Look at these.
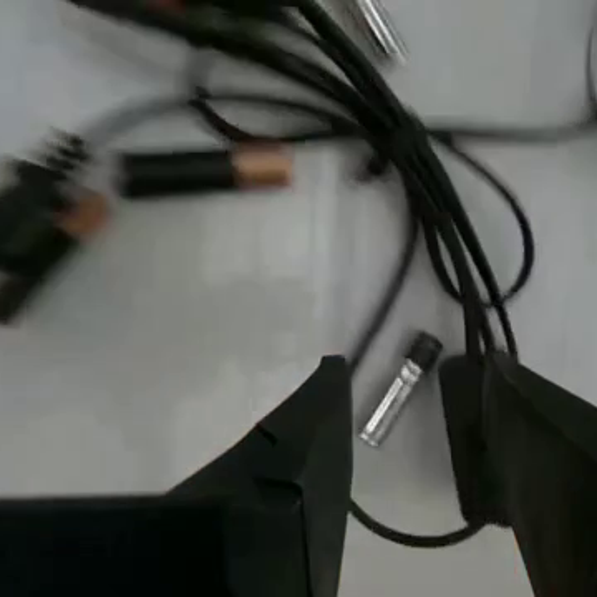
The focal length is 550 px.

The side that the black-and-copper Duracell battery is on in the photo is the left.
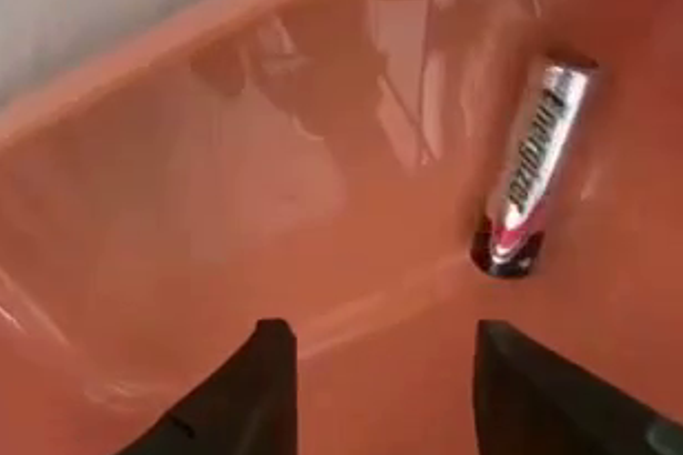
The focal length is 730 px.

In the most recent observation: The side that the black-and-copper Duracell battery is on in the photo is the right.
